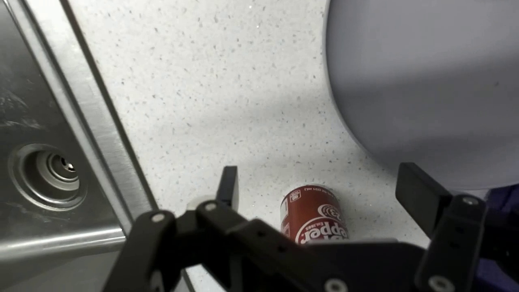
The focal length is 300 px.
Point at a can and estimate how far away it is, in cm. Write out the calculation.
Location: (312, 215)
Endpoints: (280, 217), (340, 210)
Apparent size = √((340 − 280)² + (217 − 210)²) = 60 px
Real size ≈ 5.1 cm
Distance from the camera = focal length × real size ÷ apparent size = 300 × 5.1 ÷ 60 = 25.5 cm
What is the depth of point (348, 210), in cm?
29.2
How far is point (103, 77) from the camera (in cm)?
24.7
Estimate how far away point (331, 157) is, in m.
0.269
